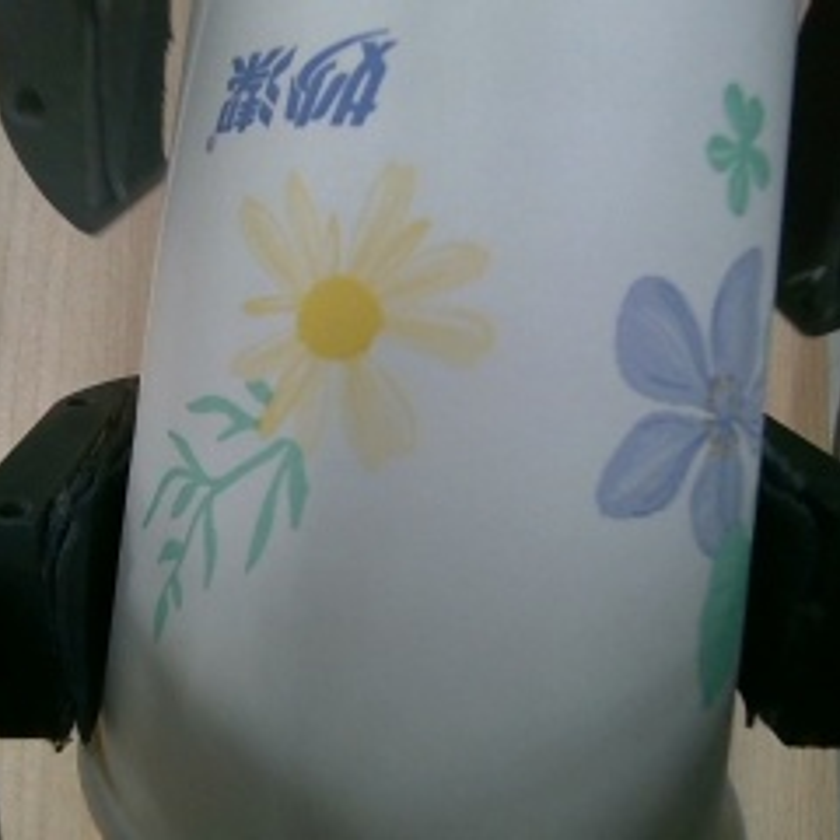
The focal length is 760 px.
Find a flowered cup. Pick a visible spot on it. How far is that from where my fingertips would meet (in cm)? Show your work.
Where the fingertips would meet: at (382, 433), depth ~ 11.2 cm
Flowered cup: at (442, 516), depth ~ 4.7 cm
Forward = object depth - fingertip depth = 4.7 - 11.2 = -6.5 cm
Right of the fingertips ~ -0.2 cm
Down from the fingertips ~ 0.4 cm
Distance = sqrt(forward**2 + right**2 + down**2) = sqrt((-6.5)**2 + (-0.2)**2 + 0.4**2) = 6.5 cm
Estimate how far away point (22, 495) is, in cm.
6.2
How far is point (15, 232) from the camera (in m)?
0.16
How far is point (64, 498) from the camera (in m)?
0.06
